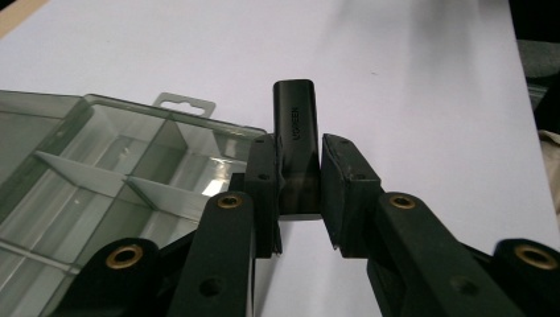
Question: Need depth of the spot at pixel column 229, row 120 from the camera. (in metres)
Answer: 0.22 metres

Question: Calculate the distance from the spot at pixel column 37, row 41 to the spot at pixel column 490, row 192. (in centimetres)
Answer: 42 centimetres

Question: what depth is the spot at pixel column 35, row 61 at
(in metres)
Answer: 0.27 metres

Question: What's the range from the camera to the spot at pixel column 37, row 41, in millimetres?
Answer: 289 millimetres

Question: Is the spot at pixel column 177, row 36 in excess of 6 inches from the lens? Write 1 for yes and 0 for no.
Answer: 1

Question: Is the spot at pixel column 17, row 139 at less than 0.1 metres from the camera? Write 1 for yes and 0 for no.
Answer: 0

